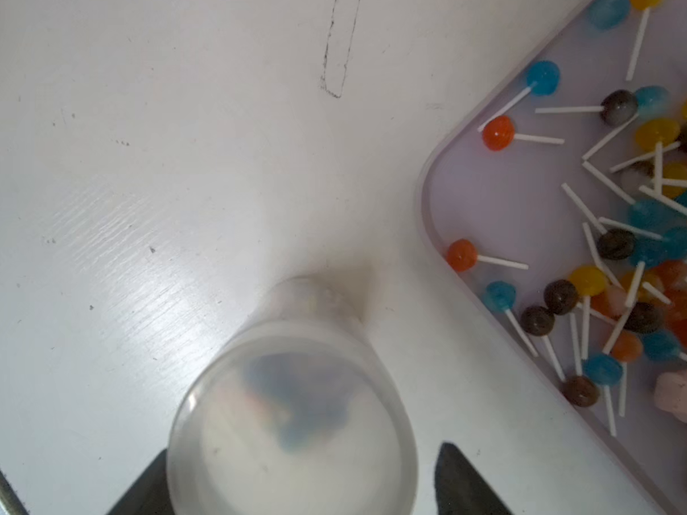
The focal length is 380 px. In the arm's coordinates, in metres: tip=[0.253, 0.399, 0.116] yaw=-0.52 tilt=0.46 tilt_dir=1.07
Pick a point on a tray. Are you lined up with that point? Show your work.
Tray: at (492, 197)
Spot straight below the gripper: (301, 471)
Gap right in the picture ≈ 0.094 m
Gap up in the picture ≈ 0.078 m
Picture right, in the arm's axes = (cos(yaw), sin(yaw)) = (cos(-0.52), sin(-0.52)) = (0.868, -0.497)
Picture up, in the arm's axes = (-sin(yaw), cos(yaw)) = (0.497, 0.868)
Move = gap right × picture right + gap up × picture up = 0.094 × (0.868, -0.497) + 0.078 × (0.497, 0.868) = (0.120, 0.021) m
Goal = tip + move = (0.253, 0.399) + (0.120, 0.021) = (0.373, 0.420) m
Distance to move = √(0.120² + 0.021²) = 0.122 m
Lined up (within 0.02 m)? 0.122 ≥ 0.02, so no
